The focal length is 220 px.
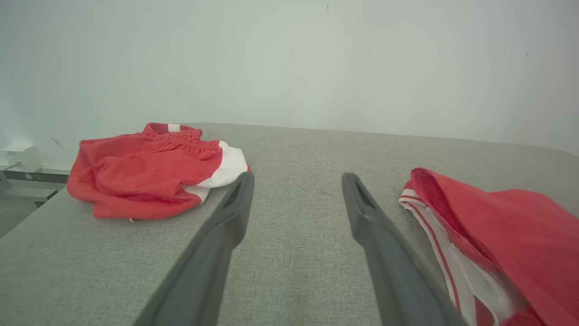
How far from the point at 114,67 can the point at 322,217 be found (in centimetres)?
73.1

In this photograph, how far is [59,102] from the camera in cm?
64.8

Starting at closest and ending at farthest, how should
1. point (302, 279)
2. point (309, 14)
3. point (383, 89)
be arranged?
point (302, 279), point (309, 14), point (383, 89)

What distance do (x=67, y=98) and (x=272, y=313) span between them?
2.933ft

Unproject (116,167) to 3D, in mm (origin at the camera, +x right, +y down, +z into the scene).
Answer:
(-202, -6, 249)

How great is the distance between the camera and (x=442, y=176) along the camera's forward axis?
0.781ft

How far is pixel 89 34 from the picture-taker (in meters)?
0.555

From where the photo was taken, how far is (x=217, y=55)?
58.3cm

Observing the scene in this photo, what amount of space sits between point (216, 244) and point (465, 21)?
30.70 inches

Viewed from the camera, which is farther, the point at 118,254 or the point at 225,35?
the point at 225,35

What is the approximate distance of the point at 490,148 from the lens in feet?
1.473

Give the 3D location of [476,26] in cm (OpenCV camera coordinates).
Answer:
(48.6, -38.0, 53.6)

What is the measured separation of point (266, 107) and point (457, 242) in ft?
1.884

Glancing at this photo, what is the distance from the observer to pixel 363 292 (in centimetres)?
18.9

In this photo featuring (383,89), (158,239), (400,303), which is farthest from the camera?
(383,89)

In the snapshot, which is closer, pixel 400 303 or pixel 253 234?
pixel 400 303

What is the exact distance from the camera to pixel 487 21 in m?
0.528

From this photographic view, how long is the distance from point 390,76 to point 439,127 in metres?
0.240

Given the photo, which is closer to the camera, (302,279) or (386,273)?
(386,273)

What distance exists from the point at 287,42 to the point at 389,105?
0.342m

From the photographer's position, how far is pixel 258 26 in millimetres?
548

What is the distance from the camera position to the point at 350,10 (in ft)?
1.732

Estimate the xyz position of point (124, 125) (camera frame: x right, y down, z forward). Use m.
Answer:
(-0.533, -0.153, 0.686)
